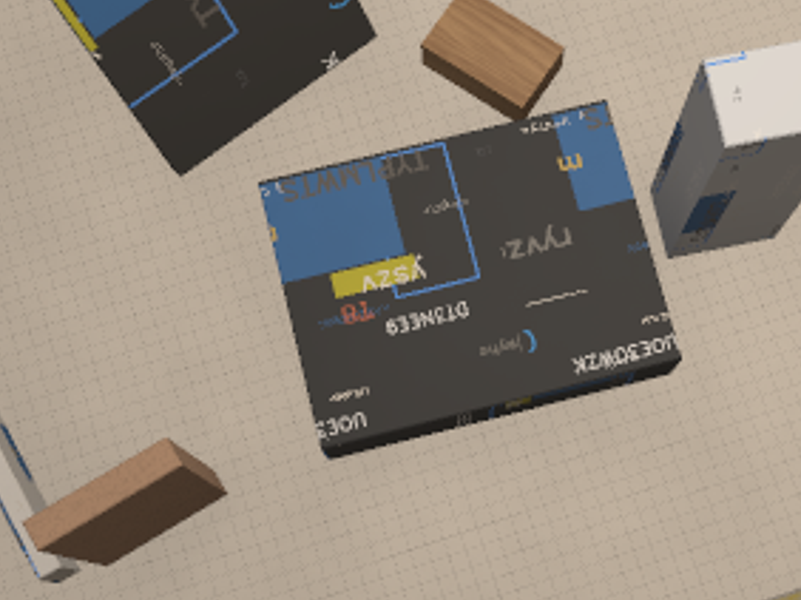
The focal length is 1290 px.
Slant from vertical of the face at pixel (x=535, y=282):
90 degrees
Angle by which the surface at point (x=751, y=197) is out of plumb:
0 degrees
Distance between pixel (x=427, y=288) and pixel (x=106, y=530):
19 centimetres
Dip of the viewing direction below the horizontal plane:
75 degrees
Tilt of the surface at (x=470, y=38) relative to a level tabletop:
0 degrees
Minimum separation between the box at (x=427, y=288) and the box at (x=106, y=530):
5 centimetres
